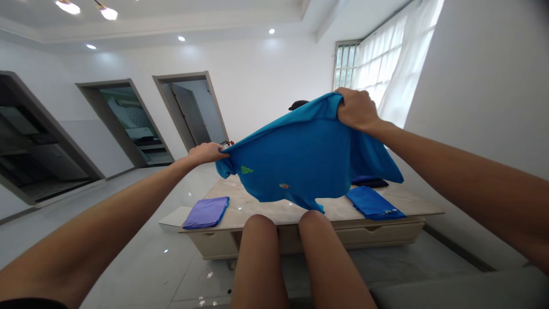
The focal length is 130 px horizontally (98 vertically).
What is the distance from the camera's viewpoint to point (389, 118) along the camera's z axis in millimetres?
1813

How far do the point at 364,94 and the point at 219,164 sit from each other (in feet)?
1.55

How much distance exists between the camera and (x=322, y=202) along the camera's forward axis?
0.78 m

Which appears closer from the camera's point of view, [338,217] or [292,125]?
[292,125]

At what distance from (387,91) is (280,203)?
89.25 inches

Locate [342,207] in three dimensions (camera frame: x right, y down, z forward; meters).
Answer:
(0.382, 0.379, 0.724)

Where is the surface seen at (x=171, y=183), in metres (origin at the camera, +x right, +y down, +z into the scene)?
(-0.211, 0.078, 0.279)

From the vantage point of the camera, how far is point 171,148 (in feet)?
10.31

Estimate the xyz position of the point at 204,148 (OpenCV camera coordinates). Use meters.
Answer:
(-0.195, -0.025, 0.385)

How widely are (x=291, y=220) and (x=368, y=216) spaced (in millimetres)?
376

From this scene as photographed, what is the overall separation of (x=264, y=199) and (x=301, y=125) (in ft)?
1.61

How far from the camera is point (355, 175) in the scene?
425 millimetres

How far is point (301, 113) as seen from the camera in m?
0.33

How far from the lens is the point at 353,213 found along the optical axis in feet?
2.25

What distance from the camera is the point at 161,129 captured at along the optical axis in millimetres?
2747

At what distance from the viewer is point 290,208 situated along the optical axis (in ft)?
2.44

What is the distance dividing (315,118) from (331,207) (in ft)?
2.22

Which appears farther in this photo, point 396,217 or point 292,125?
point 396,217

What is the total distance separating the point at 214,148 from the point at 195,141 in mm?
3332

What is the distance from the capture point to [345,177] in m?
0.41
